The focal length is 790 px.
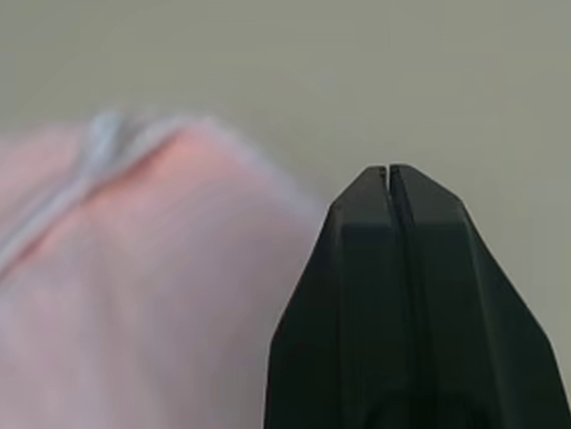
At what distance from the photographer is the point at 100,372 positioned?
0.797 feet

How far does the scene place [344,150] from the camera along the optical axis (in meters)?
0.275

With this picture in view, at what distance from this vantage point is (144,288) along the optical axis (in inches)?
10.02

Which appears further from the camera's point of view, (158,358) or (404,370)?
(158,358)

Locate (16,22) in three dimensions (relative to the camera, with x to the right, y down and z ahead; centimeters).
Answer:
(-12.2, -8.8, 35.8)

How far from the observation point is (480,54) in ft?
0.932

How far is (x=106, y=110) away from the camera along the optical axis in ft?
1.018

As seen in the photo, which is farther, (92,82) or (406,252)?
(92,82)

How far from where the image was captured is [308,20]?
1.031 feet

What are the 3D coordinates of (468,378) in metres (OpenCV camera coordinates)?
(0.020, 0.017, 0.085)

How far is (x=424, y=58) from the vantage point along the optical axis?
28.9 centimetres

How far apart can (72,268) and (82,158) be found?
1.80 inches

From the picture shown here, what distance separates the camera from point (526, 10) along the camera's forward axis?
0.290m

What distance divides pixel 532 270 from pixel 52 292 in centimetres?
15.3

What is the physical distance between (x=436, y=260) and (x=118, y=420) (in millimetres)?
158

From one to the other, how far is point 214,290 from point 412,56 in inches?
4.56

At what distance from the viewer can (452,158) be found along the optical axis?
26.3cm

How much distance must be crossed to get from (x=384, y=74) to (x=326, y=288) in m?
0.201

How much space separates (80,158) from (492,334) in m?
0.226

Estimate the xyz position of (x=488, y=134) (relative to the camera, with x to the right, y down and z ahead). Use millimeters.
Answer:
(70, -27, 266)
